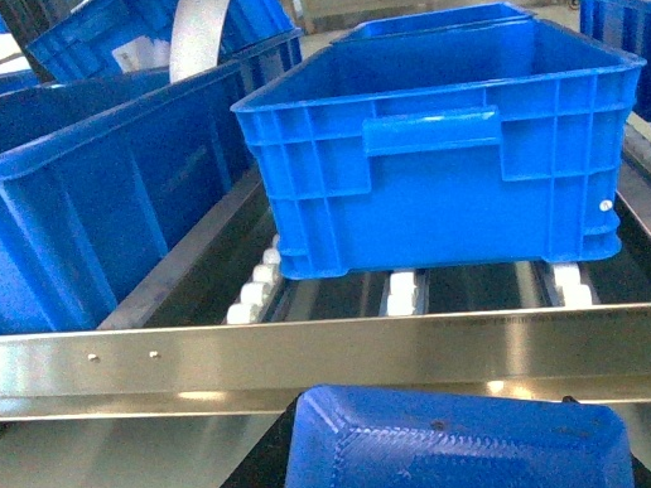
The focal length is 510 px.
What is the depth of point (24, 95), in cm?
77.6
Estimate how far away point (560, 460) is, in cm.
6.3
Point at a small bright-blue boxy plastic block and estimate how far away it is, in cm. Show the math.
Location: (454, 486)
Opposite edges: (285, 479), (633, 479)
Apparent span = 633 - 285 = 348 px
Real span ≈ 4.5 cm
Depth = focal length × real span / apparent span = 510 × 4.5 / 348 = 6.6 cm
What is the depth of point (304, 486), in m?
0.06
